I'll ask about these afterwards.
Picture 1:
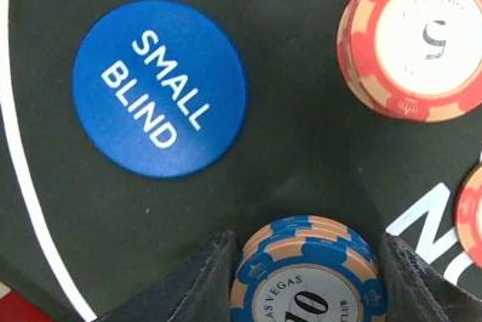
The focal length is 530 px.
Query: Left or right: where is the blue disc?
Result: Left
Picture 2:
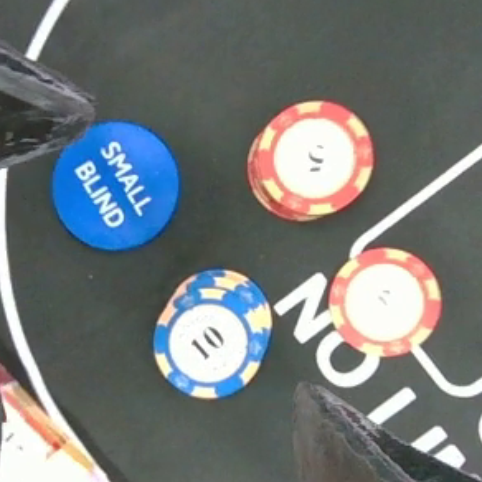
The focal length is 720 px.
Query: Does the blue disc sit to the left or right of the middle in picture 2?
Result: Left
